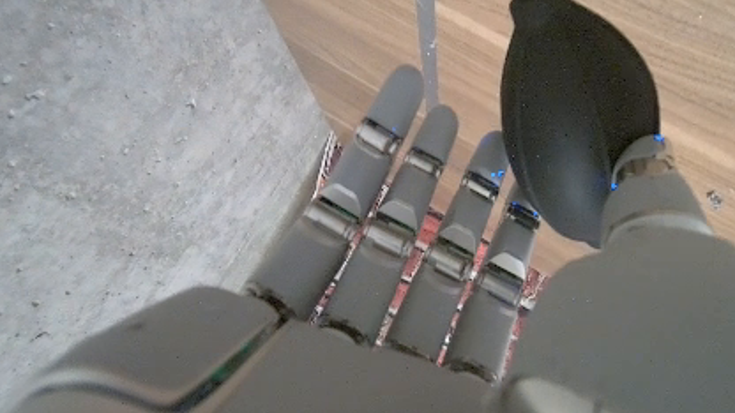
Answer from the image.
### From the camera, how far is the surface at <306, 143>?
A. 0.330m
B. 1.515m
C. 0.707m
C

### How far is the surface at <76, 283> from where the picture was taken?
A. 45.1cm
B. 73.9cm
A

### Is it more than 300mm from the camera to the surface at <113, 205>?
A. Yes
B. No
A

